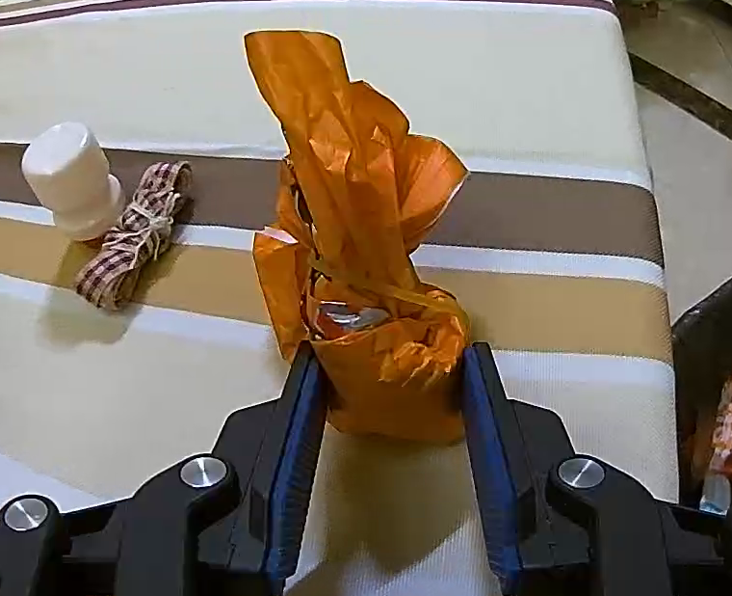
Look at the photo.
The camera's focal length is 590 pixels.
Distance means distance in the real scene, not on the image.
Prompt: Calculate the distance from point [183, 90] to point [125, 549].
Response: 204 millimeters

Prompt: Give me the range from the camera to point [53, 204].
Response: 159 millimeters

Prompt: Give me the depth of point [183, 90].
Response: 228 millimeters

Prompt: distance between point [517, 547] and point [260, 51]?
Response: 95 millimeters

Prompt: i need the depth for point [517, 547]
Response: 72 millimeters

Prompt: Say the depth of point [347, 535].
Response: 123 millimeters

Prompt: what's the real distance point [681, 230] to point [347, 535]
Response: 974 millimeters

Prompt: how far away is point [125, 549] from the camera in this shot
Response: 67 millimeters

